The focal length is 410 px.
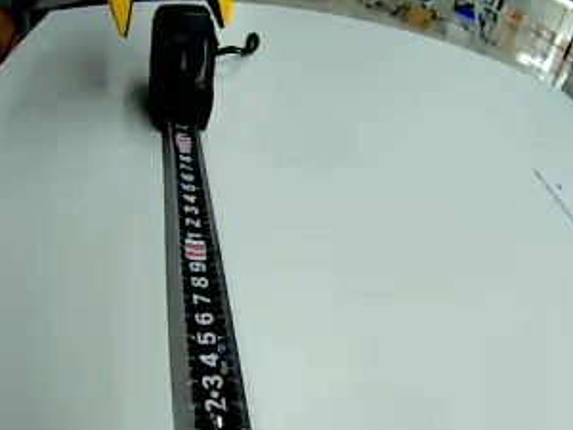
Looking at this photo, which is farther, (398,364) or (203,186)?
(203,186)

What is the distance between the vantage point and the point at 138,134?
0.902ft

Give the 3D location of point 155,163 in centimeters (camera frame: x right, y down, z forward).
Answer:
(-8.4, -3.5, 25.4)

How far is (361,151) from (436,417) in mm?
202

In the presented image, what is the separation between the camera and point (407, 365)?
7.21 inches

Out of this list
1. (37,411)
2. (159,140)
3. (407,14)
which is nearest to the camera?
(37,411)

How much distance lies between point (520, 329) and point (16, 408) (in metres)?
0.276

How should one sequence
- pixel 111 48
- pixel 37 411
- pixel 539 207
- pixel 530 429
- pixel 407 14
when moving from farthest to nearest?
1. pixel 407 14
2. pixel 111 48
3. pixel 539 207
4. pixel 530 429
5. pixel 37 411

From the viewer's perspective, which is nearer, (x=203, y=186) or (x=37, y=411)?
(x=37, y=411)

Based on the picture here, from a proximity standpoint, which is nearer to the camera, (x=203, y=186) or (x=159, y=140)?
(x=203, y=186)

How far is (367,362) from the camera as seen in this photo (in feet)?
0.591

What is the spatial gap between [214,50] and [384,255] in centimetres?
17.9

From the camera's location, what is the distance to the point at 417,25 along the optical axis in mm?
3713

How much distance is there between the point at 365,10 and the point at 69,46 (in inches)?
155.77

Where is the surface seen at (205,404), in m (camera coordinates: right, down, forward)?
(-0.029, 0.072, 0.139)

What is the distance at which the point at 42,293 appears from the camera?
16.7 cm

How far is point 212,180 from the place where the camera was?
24.9cm

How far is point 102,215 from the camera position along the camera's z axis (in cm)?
21.2

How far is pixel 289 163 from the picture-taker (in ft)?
0.912

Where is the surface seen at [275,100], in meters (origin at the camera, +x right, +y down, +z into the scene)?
(-0.007, -0.100, 0.343)

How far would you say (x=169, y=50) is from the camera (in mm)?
252

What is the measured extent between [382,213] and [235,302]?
0.122 meters

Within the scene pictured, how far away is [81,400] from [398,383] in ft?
0.470
